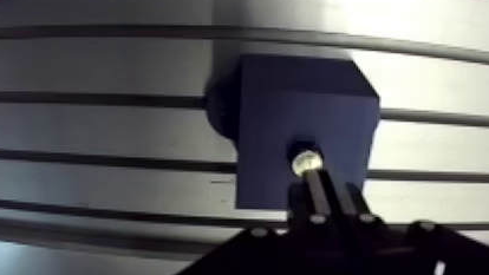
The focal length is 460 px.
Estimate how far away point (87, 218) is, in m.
0.360
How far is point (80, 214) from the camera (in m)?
0.359
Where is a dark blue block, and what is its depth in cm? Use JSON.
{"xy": [310, 102], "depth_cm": 23.4}
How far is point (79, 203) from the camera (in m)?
0.350
